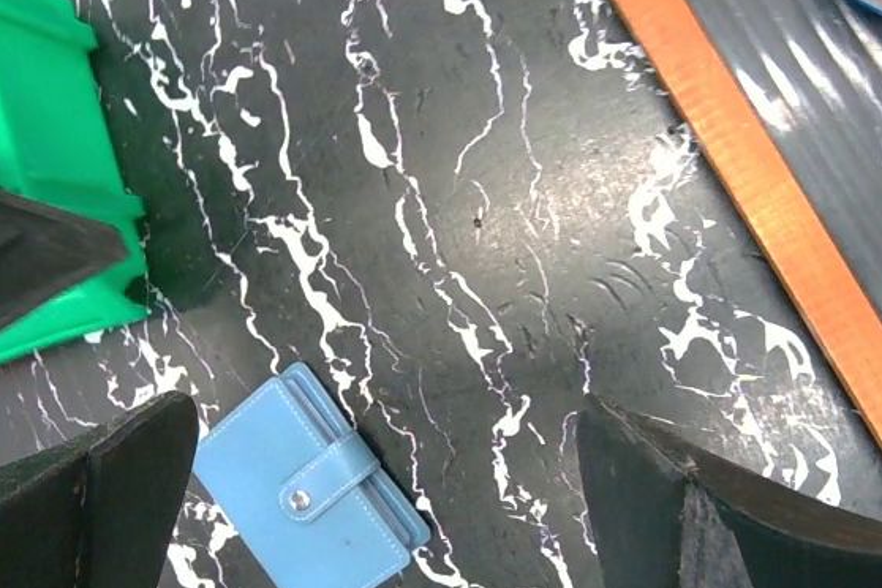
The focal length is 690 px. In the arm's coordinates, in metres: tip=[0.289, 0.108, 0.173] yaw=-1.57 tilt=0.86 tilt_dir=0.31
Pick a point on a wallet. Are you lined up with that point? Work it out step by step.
Wallet: at (329, 525)
Going straight down, the gripper lands at: (514, 343)
Error right in the image: about -0.080 m
Error up in the image: about -0.084 m
Image right, in the arm's axes = (cos(yaw), sin(yaw)) = (cos(-1.57), sin(-1.57)) = (0.001, -1.000)
Image up, in the arm's axes = (-sin(yaw), cos(yaw)) = (1.000, 0.001)
Move = error right * image right + error up * image up = -0.080 * (0.001, -1.000) + (-0.084) * (1.000, 0.001) = (-0.084, 0.080) m
New position = tip + move = (0.289, 0.108) + (-0.084, 0.080) = (0.205, 0.188) m
Distance to move = sqrt((-0.084)^2 + 0.080^2) = 0.116 m
Lined up (within 0.02 m)? 0.116 >= 0.02, so no
